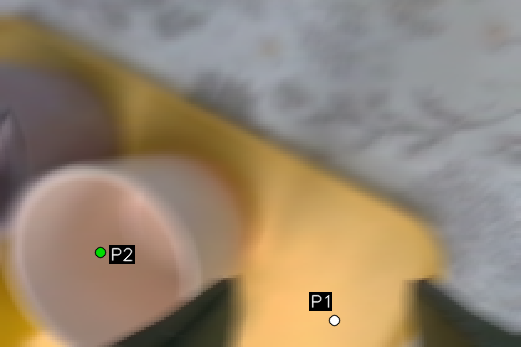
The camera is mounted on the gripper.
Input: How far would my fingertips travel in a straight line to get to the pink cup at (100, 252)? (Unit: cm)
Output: 16 centimeters
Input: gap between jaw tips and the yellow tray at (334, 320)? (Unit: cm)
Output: 14 centimeters
